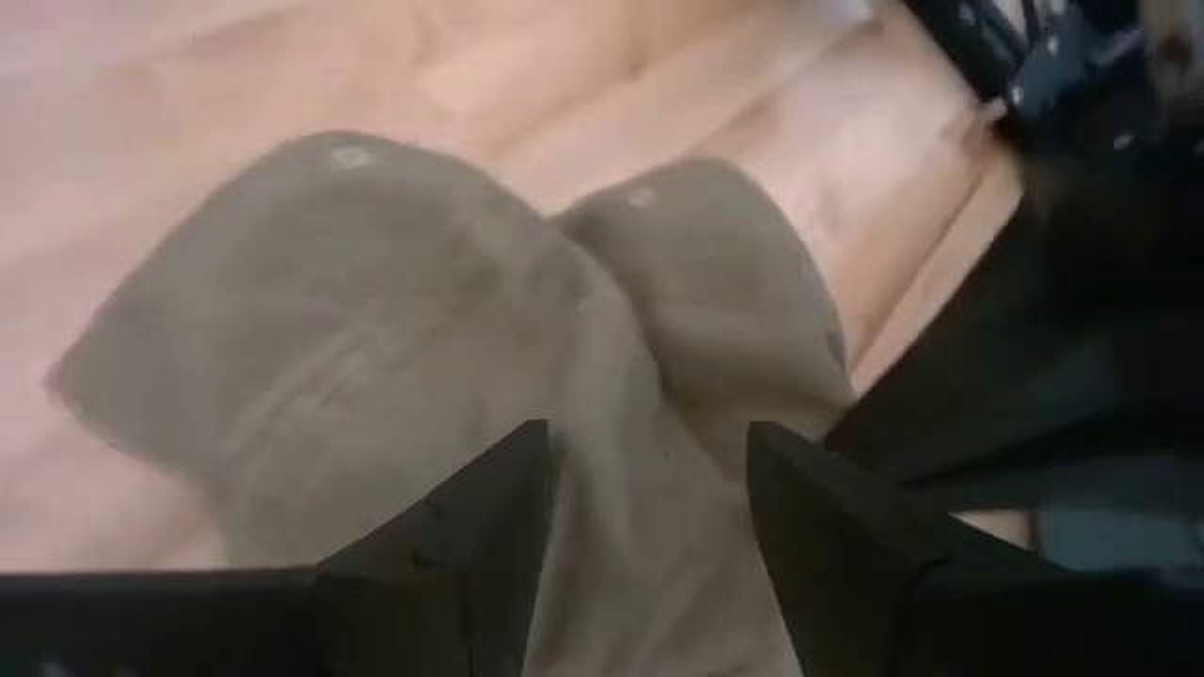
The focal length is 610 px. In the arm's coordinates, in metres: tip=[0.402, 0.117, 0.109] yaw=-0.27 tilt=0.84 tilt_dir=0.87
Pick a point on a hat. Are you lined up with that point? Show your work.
Hat: pixel (435, 358)
Going straight down, the gripper lands at: (478, 513)
Offset right in the image: about -0.027 m
Offset up in the image: about 0.037 m
Image right, in the arm's axes = (cos(yaw), sin(yaw)) = (cos(-0.27), sin(-0.27)) = (0.964, -0.267)
Image up, in the arm's axes = (-sin(yaw), cos(yaw)) = (0.267, 0.964)
Move = offset right * image right + offset up * image up = -0.027 * (0.964, -0.267) + 0.037 * (0.267, 0.964) = (-0.016, 0.043) m
Goal = tip + move = (0.402, 0.117) + (-0.016, 0.043) = (0.386, 0.160) m
Length of the move = sqrt((-0.016)^2 + 0.043^2) = 0.046 m
Lined up (within 0.02 m)? 0.046 >= 0.02, so no
